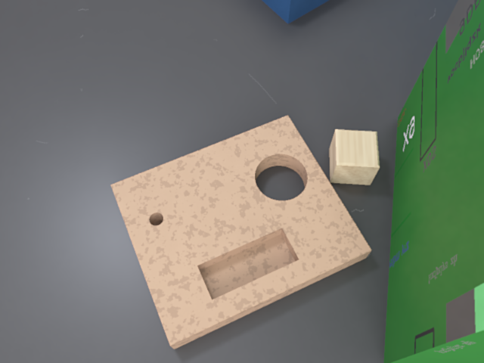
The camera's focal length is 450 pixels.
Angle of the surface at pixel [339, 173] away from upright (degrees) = 0
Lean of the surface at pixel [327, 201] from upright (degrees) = 90
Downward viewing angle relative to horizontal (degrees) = 63
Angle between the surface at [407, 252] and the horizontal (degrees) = 90
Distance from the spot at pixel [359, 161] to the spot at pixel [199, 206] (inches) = 4
